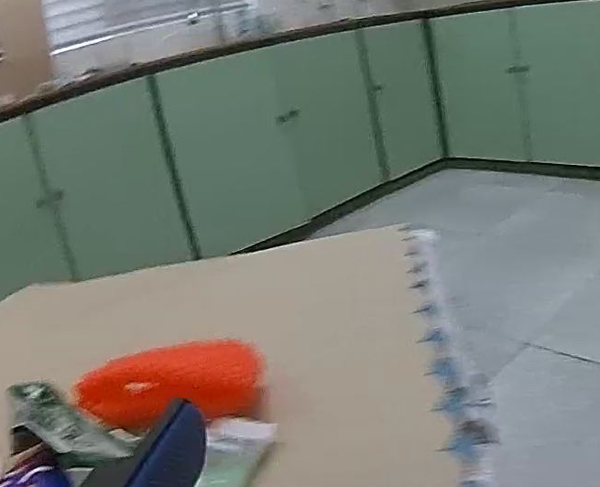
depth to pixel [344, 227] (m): 2.2
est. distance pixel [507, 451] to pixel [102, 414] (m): 0.8
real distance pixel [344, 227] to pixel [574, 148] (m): 1.0
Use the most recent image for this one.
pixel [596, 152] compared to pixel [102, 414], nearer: pixel [102, 414]
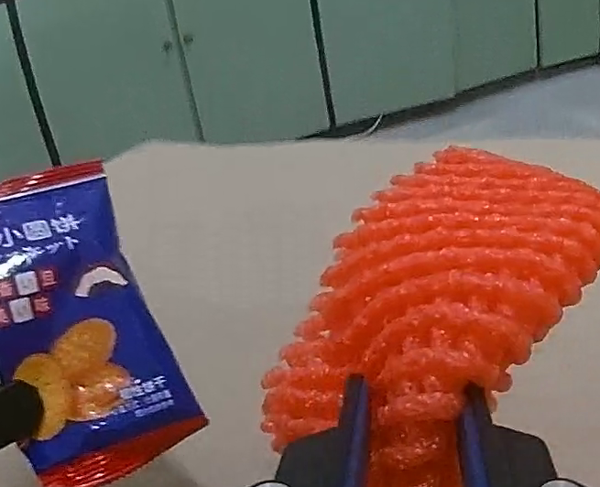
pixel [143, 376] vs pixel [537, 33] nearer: pixel [143, 376]
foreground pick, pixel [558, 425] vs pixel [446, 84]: pixel [558, 425]
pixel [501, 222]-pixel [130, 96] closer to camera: pixel [501, 222]
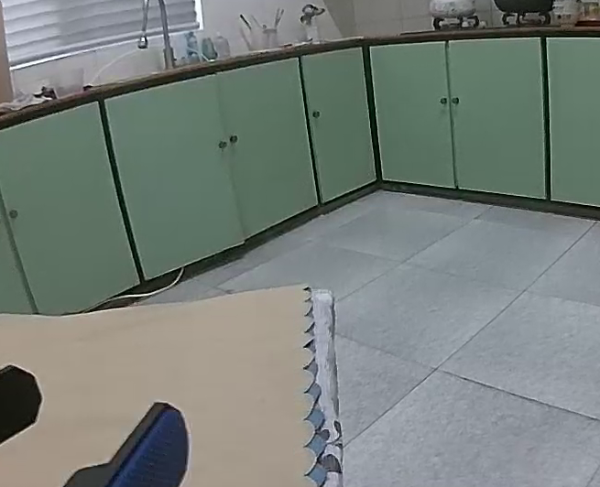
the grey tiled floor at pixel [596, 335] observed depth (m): 1.3
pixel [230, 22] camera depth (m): 2.7
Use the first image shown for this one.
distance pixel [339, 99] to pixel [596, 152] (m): 1.1
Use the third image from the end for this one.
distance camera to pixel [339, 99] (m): 2.2
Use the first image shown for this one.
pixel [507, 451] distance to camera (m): 0.9
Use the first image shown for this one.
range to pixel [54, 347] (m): 0.5
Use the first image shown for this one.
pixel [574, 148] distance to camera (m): 2.1
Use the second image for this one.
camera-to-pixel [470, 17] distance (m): 1.8
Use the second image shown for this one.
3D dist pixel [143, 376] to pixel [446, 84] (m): 1.9
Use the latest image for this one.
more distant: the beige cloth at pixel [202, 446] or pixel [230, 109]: pixel [230, 109]
